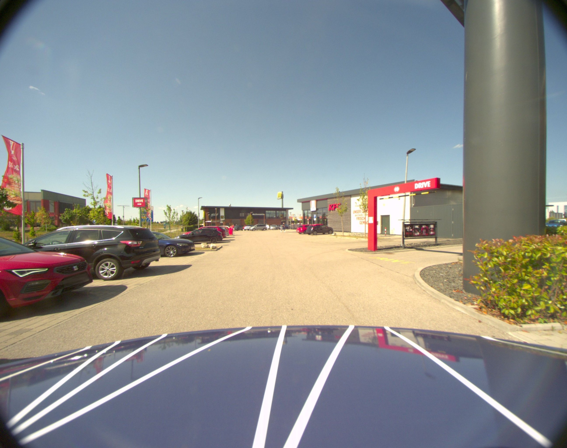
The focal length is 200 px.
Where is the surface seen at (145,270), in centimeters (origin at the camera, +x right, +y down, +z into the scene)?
(-533, 169, 761)

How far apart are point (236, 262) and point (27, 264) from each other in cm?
602

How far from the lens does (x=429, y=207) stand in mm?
19023

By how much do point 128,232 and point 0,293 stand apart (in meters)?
3.34

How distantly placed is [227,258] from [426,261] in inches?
367

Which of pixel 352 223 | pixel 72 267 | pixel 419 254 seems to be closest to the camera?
pixel 72 267

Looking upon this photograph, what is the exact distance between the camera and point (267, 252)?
500 inches

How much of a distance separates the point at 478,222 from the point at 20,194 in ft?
65.9

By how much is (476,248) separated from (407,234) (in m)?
7.83

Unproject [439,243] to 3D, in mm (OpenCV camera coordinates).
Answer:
(11072, 1261, 14247)

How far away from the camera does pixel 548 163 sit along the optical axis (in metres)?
3.77

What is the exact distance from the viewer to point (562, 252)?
9.21ft

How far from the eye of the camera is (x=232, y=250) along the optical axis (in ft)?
45.5

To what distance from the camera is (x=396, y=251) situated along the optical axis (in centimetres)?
1137

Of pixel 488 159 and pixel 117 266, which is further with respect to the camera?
pixel 117 266

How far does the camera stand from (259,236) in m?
27.2

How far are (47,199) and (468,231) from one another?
290 ft

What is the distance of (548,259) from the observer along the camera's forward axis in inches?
108

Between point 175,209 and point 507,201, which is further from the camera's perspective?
point 175,209

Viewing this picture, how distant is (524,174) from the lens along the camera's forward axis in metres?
3.74

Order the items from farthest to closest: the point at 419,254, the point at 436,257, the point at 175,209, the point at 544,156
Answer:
the point at 175,209 → the point at 419,254 → the point at 436,257 → the point at 544,156

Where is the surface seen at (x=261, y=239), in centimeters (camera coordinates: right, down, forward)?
(-266, 154, 2270)

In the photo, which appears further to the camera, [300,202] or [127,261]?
[300,202]
